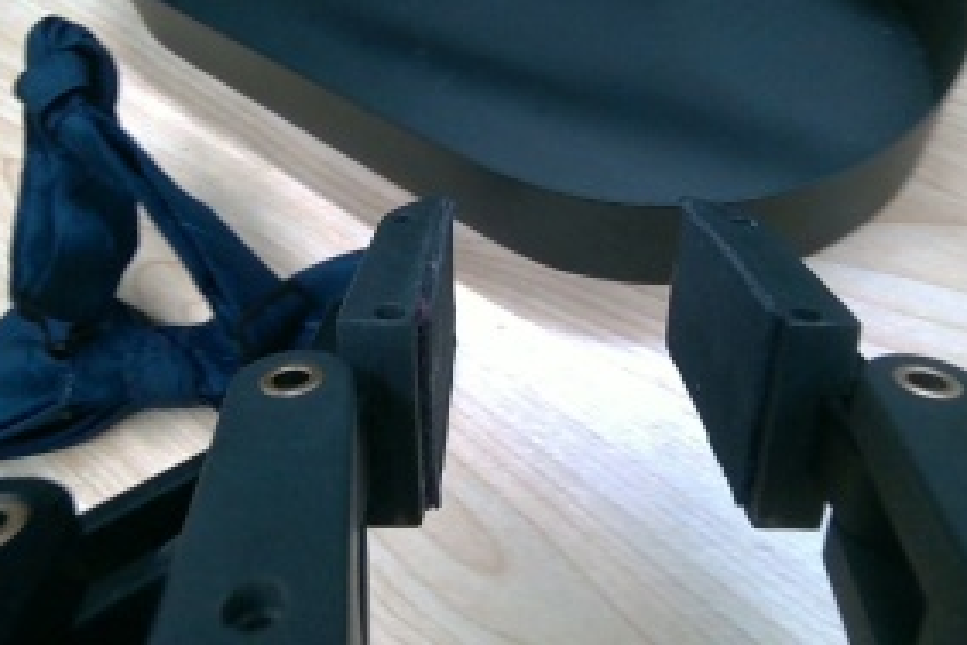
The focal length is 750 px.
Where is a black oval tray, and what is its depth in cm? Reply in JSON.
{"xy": [598, 18], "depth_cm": 23.7}
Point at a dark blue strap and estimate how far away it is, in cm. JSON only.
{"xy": [73, 365], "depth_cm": 16.9}
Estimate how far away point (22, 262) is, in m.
0.155
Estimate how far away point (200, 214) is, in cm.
14.9
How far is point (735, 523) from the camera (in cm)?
14.3
